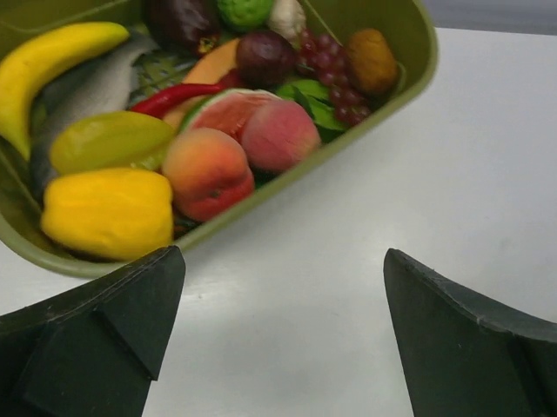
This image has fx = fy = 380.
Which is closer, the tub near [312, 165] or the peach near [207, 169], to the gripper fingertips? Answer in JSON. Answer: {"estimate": "tub"}
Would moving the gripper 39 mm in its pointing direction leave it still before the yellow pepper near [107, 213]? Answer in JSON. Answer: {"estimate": true}
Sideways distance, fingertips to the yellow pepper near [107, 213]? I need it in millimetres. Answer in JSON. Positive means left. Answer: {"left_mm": 126}
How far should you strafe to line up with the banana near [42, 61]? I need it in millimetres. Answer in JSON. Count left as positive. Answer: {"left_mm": 231}
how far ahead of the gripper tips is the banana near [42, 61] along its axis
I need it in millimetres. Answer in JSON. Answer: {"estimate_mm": 242}
